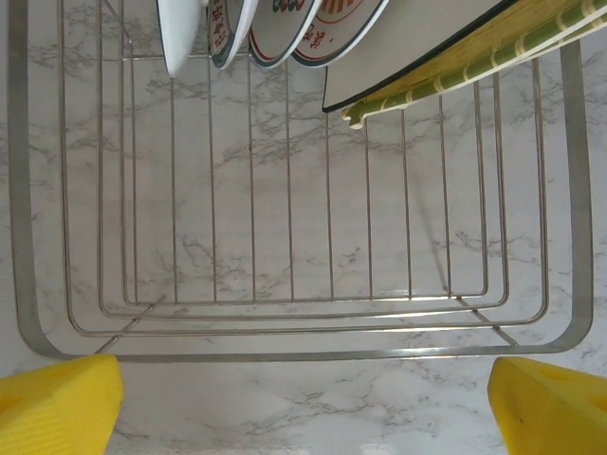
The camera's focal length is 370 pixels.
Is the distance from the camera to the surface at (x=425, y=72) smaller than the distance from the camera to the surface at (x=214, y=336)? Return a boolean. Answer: true
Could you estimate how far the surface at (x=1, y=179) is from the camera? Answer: about 31cm
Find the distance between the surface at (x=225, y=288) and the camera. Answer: about 31cm
